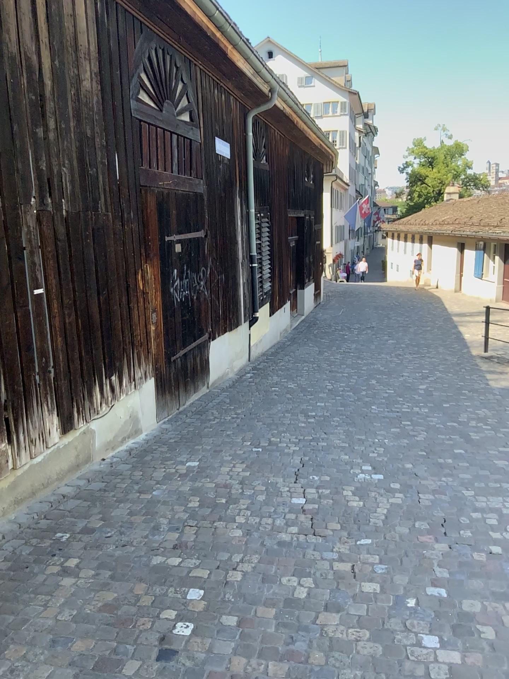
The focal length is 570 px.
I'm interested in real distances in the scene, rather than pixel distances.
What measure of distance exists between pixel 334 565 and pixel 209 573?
2.25ft

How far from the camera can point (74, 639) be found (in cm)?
250

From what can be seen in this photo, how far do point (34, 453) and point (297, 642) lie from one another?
7.82ft

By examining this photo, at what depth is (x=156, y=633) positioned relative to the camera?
8.32ft

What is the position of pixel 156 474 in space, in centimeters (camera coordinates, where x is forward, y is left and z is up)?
(460, 81, -111)

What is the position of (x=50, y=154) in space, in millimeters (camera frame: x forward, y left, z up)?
(4148, 1503, 1345)

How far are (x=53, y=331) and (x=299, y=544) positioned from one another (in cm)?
232

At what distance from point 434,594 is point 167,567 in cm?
141

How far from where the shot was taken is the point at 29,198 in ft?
12.6

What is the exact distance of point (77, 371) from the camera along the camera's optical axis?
455cm

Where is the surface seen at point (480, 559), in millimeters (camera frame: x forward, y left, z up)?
(3160, -1252, -1239)

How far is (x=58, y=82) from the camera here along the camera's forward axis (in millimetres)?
4273

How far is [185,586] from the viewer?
115 inches

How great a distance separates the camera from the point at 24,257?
12.6 ft

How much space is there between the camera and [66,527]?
362 cm

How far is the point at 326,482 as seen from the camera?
4379 mm
